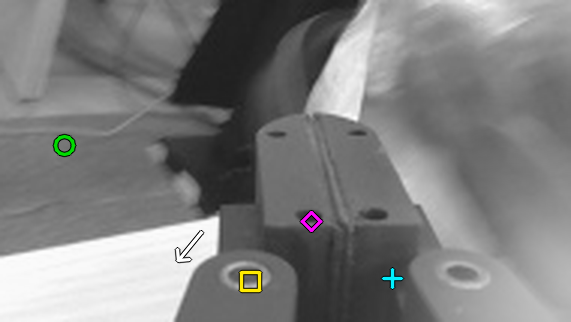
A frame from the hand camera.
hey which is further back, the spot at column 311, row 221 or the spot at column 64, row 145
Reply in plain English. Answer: The farther one is the spot at column 64, row 145.
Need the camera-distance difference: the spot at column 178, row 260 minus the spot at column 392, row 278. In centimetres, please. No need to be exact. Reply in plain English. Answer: It's 42 centimeters deeper.
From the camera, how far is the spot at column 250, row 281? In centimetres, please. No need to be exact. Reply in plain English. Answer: Around 7 centimeters.
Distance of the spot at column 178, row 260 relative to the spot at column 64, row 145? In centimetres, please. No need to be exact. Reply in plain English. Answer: Around 124 centimeters, point to point.
